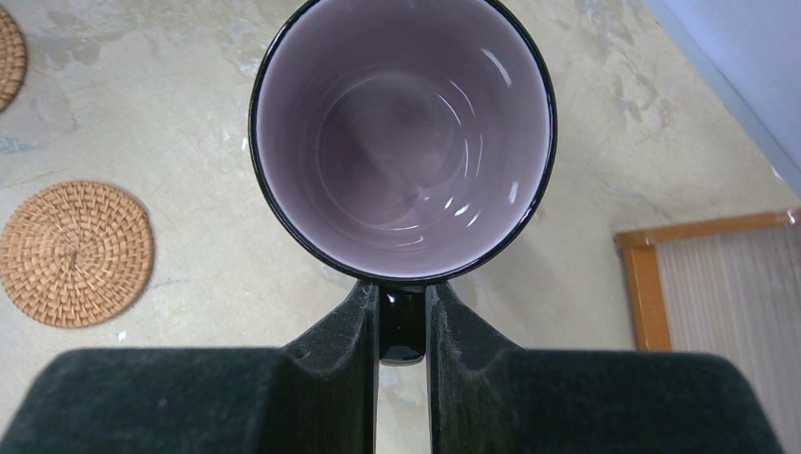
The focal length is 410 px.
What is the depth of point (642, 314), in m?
0.285
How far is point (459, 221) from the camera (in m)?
0.143
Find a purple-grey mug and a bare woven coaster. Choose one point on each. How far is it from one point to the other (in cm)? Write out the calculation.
Purple-grey mug: at (401, 120), depth ≈ 15.3 cm
Bare woven coaster: at (76, 246), depth ≈ 27.5 cm
Offset across the image ≈ 22.9 cm
Depth offset = 27.5 - 15.3 = 12.2 cm
Straight-line distance = √(offset across the image² + depth offset²) = √(22.9² + 12.2²) = 25.9 cm
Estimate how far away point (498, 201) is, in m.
0.131
